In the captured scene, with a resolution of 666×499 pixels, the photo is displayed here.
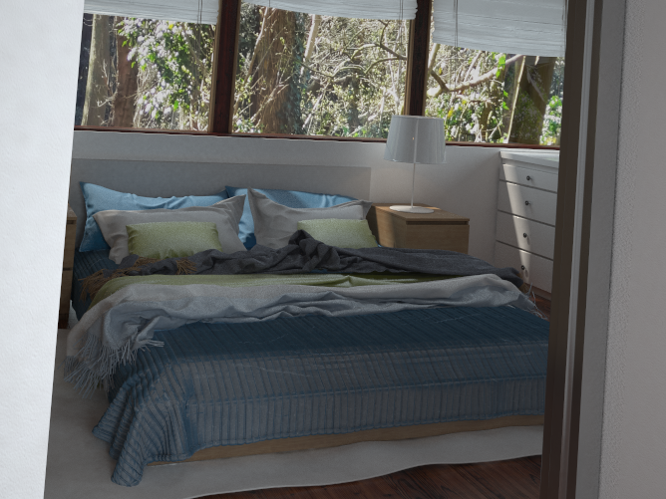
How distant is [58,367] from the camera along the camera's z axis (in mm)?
3842

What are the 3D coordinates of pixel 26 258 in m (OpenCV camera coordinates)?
(-0.19, 0.00, 0.57)

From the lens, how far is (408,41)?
5811mm

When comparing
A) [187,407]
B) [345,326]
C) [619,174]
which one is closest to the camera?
[619,174]

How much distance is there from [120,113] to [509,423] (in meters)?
2.96

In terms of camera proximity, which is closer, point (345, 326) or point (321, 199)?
point (345, 326)

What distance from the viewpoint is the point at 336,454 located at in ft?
10.5

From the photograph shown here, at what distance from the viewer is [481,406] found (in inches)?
135

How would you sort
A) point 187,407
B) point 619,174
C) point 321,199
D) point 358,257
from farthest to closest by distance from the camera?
point 321,199, point 358,257, point 187,407, point 619,174

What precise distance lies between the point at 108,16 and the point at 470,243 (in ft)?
9.38

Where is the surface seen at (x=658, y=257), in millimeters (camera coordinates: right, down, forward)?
(514, 12, 1403)

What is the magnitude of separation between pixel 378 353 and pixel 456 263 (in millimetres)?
1133

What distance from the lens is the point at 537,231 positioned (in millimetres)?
5719

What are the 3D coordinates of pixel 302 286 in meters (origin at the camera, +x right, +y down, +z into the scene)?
(-0.13, 0.15, 3.86)

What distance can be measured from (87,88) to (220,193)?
3.31 feet

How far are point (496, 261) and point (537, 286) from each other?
1.64 feet

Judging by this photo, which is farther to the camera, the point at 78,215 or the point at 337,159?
the point at 337,159

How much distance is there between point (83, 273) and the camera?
4.56 metres

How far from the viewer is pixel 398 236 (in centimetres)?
530

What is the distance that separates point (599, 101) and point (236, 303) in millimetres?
2423

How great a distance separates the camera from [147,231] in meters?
4.50

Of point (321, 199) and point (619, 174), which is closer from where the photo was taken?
point (619, 174)

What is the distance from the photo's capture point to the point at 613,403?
60.1 inches
